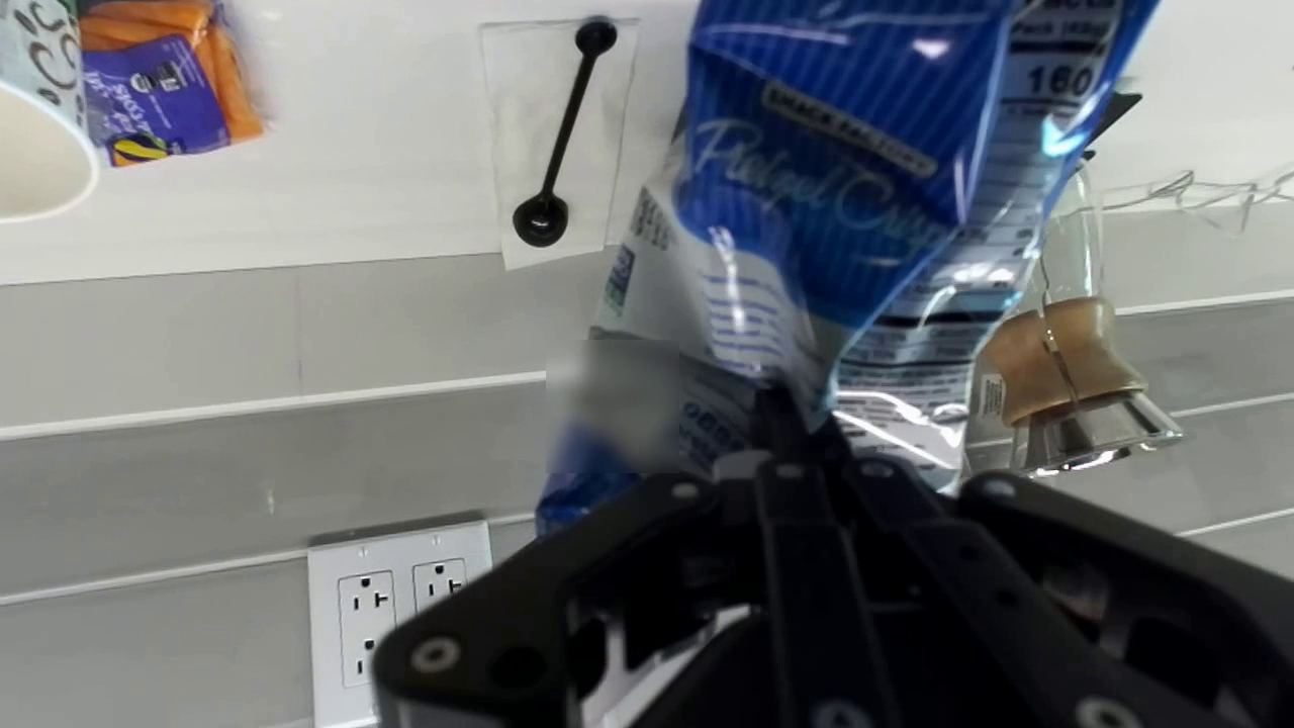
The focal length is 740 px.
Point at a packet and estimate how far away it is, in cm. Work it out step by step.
Pixel: (824, 264)
Edges: (640, 197), (1000, 318)
Size in the image = sqrt((1000 - 640)^2 + (318 - 197)^2) = 380 px
True size: about 7.2 cm
Distance from the camera = focal length * true size / size in the image = 740 * 7.2 / 380 = 14.0 cm
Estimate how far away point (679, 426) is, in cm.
15.4
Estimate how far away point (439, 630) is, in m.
0.089
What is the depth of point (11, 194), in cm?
26.5
